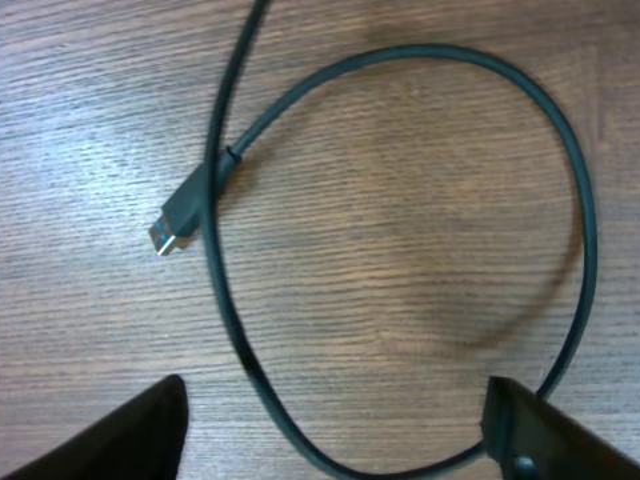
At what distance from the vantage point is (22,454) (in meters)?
0.205

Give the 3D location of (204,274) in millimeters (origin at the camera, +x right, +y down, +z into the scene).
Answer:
(-44, 13, 169)

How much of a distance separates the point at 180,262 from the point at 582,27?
16.0cm

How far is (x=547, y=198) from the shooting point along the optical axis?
5.53 inches

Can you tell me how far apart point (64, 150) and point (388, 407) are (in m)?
0.159

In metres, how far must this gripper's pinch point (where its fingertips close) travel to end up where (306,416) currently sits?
0.087

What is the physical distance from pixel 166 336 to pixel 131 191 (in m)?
0.059

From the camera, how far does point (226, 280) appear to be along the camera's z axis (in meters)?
0.168

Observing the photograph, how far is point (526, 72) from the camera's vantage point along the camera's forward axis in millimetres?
134

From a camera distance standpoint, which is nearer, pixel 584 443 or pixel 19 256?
pixel 584 443

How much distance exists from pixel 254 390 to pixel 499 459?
109 mm

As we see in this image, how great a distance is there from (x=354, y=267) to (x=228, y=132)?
0.066 m

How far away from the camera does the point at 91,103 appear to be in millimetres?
164

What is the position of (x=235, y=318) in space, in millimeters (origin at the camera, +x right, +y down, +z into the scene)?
(-33, 30, 170)

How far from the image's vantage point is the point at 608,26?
0.418 ft

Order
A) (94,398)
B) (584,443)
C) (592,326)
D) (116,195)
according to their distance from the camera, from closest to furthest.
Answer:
(584,443) < (592,326) < (116,195) < (94,398)

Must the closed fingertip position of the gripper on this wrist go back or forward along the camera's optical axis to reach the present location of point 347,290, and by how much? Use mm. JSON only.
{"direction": "forward", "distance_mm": 65}

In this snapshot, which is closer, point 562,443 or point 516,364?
point 562,443

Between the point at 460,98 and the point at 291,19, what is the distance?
62mm

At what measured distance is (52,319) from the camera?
186 millimetres

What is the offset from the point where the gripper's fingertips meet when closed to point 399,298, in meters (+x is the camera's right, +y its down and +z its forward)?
(0.024, -0.013, 0.062)

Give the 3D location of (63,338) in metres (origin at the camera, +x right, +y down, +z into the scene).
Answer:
(-0.108, 0.041, 0.187)

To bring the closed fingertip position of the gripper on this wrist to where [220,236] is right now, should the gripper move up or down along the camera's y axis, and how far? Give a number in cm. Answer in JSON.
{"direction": "up", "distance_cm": 3.6}

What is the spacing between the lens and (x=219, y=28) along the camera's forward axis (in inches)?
5.89

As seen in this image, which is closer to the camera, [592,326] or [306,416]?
[592,326]

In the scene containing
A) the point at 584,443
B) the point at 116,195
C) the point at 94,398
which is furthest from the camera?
the point at 94,398

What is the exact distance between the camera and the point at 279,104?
5.90 inches
